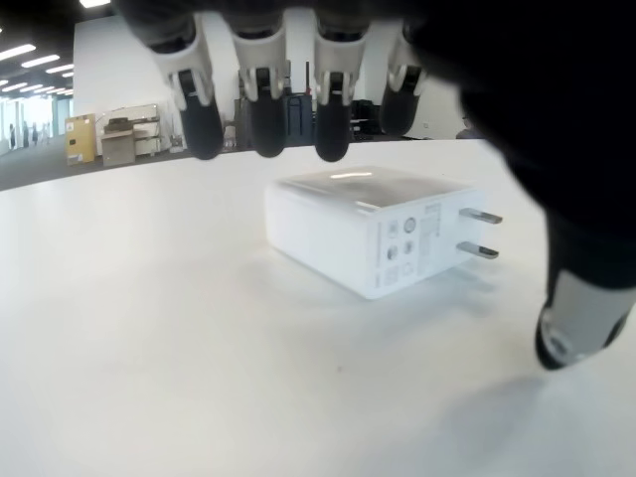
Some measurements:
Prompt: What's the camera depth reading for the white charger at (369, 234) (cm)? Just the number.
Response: 12.1

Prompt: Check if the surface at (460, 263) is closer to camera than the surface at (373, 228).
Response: No.

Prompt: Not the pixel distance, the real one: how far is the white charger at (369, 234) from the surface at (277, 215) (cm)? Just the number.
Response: 5.2

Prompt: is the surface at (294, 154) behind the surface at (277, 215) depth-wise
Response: Yes.

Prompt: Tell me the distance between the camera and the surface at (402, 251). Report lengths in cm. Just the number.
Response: 13.1

